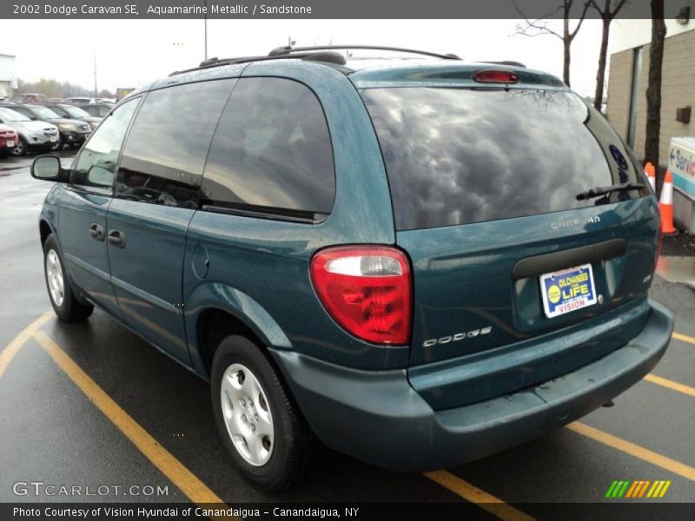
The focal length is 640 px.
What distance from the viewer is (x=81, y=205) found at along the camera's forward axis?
13.8 feet

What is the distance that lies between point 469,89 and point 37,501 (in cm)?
261

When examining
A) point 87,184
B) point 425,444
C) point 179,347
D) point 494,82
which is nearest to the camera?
point 425,444

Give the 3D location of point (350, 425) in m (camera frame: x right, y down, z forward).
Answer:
(0.01, 0.60, 2.33)

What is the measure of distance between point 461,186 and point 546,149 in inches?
20.7

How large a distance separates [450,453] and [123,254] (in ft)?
7.34

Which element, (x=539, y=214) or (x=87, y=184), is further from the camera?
(x=87, y=184)

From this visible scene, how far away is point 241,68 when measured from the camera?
3088mm

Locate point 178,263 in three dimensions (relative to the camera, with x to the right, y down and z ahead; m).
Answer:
(-0.81, 0.01, 3.08)

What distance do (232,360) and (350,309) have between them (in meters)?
0.83

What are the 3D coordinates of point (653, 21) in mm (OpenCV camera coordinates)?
(4982, -3893, 10430)

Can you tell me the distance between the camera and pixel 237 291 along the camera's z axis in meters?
2.69

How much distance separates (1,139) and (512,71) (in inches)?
862

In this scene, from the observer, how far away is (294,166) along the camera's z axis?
2576mm

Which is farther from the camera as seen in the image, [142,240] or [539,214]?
[142,240]

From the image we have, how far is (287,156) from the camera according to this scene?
262 centimetres

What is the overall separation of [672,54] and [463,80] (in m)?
16.1

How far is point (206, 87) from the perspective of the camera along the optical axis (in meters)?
3.29

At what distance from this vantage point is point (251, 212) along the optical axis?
2715 millimetres

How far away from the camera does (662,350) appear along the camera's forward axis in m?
3.01

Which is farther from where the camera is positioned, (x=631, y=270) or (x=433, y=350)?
(x=631, y=270)

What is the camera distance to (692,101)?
14867mm

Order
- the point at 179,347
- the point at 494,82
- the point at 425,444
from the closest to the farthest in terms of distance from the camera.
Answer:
the point at 425,444
the point at 494,82
the point at 179,347
